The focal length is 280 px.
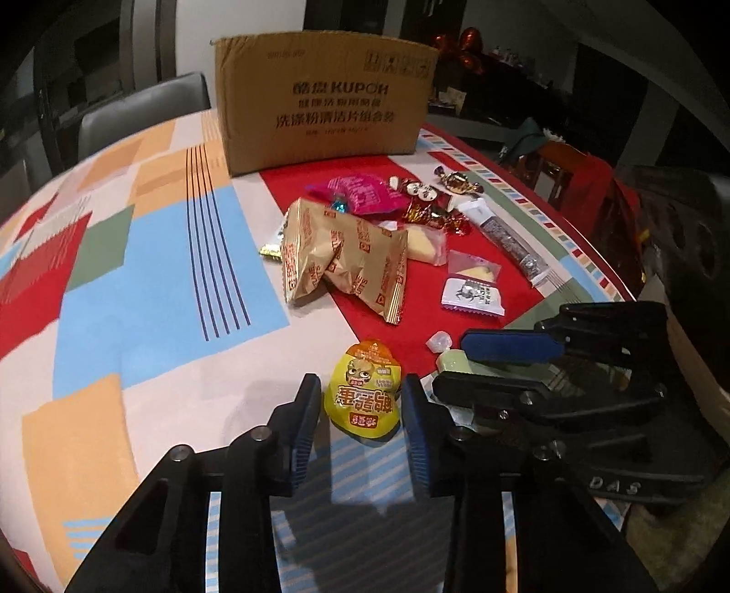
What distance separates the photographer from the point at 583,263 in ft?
0.797

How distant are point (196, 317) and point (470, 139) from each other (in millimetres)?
3045

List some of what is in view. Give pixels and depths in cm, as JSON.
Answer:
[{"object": "patterned tablecloth", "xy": [150, 283], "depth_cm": 15.6}, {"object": "yellow cartoon-face snack packet", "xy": [363, 397], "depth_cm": 11.8}]

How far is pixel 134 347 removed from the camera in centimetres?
12.7

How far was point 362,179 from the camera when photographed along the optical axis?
21.0cm

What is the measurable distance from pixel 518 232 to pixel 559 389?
171mm

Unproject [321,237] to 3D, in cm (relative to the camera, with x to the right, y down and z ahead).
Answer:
(-2.1, -3.9, 14.5)

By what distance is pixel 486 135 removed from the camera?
7.604 ft

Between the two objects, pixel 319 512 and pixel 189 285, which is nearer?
pixel 319 512

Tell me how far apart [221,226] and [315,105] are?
14.9cm

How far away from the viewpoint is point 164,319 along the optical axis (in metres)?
0.143

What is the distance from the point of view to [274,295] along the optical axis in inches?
6.45

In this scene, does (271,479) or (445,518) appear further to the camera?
(445,518)

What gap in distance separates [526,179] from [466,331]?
1.925ft

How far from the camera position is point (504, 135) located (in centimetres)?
240.5

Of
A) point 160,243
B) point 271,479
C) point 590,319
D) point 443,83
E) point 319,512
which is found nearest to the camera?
point 271,479

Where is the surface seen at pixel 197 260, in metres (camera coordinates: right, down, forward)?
(-0.117, -0.035, 0.173)

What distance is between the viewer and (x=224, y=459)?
0.222 feet
